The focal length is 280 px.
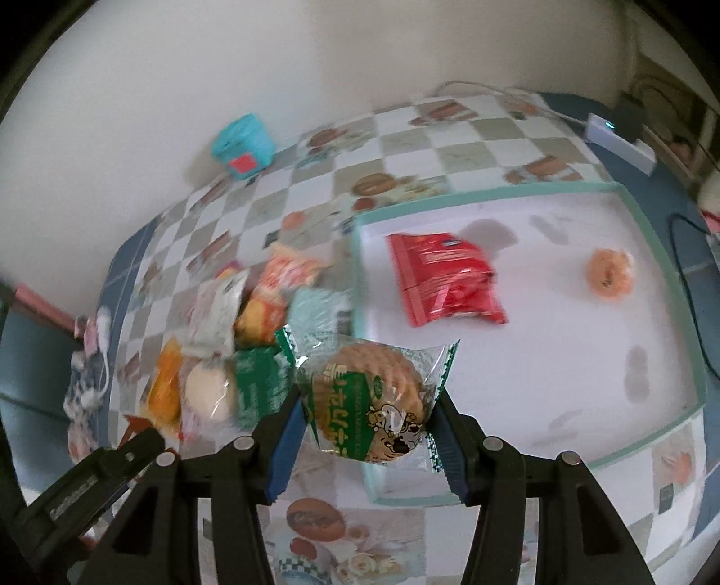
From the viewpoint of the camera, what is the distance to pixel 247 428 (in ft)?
0.656

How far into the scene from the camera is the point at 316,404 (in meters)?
0.106

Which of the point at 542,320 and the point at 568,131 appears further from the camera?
the point at 568,131

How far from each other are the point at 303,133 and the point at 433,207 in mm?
327

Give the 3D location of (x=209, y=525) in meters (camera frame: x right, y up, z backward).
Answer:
(-0.161, -0.216, -0.192)

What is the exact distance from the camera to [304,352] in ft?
0.369

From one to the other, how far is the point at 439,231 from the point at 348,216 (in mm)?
102

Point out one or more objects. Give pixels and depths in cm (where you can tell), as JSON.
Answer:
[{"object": "red snack pack", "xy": [443, 281], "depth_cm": 16.7}, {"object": "white power strip", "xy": [621, 142]}, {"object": "small orange round snack", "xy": [610, 272]}]

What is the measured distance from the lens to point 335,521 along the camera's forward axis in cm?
17.2

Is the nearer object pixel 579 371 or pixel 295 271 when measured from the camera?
pixel 579 371

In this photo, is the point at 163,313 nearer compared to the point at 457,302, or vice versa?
the point at 457,302

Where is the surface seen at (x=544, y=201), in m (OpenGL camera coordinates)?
(0.175, 0.113, -0.212)

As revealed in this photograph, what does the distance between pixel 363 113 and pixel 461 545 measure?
0.554 metres

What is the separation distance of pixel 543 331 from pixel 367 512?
0.624 ft

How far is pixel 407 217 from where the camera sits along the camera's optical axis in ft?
0.785

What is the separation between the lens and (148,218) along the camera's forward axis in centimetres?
50.6

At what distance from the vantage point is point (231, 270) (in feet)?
0.881

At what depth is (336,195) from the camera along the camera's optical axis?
304 mm
